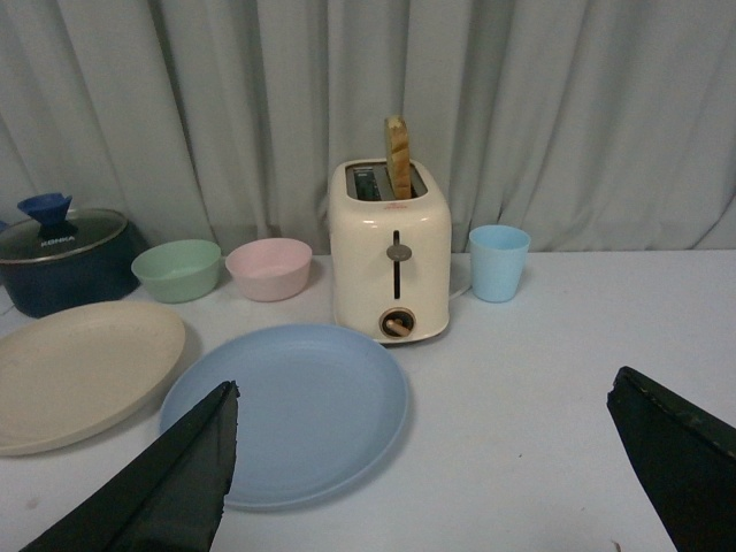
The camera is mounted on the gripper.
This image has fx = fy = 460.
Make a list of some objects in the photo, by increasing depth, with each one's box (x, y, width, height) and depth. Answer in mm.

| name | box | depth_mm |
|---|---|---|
| cream toaster | [328, 159, 123, 185] | 439 |
| blue plate | [160, 324, 248, 187] | 443 |
| beige plate | [0, 301, 185, 154] | 489 |
| bread slice | [385, 115, 26, 85] | 497 |
| light blue cup | [469, 225, 61, 77] | 555 |
| dark blue cooking pot | [0, 209, 146, 108] | 575 |
| pink bowl | [225, 238, 87, 63] | 682 |
| green bowl | [131, 239, 90, 65] | 683 |

